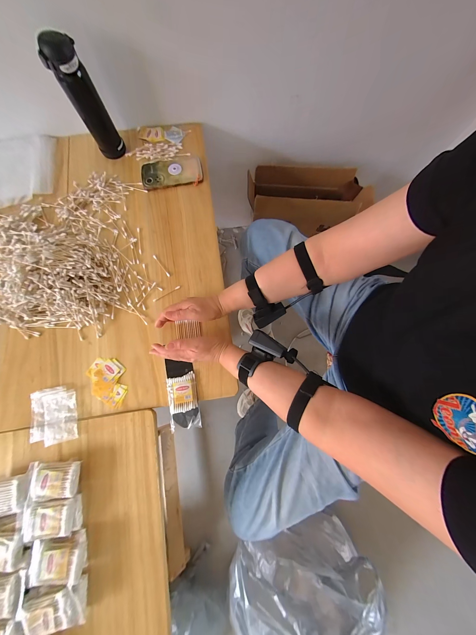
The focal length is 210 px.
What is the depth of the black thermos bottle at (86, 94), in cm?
48.8
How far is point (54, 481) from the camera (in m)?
0.390
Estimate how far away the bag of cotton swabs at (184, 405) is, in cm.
45.6
